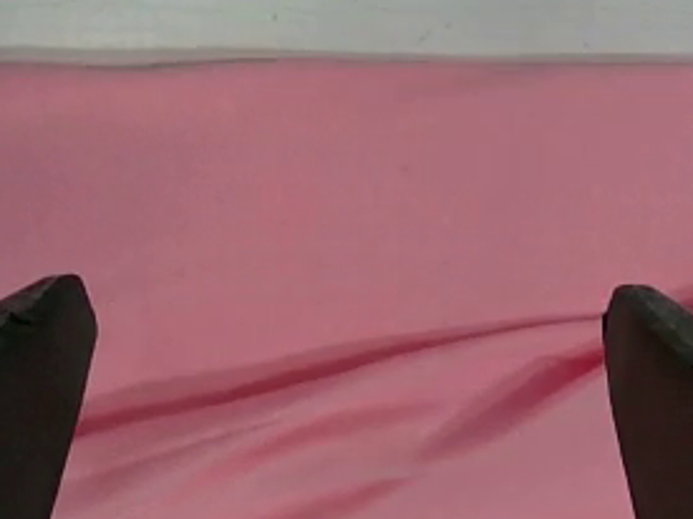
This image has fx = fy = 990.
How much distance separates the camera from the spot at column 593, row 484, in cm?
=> roughly 37.2 cm
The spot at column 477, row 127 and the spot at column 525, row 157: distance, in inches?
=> roughly 0.9 in
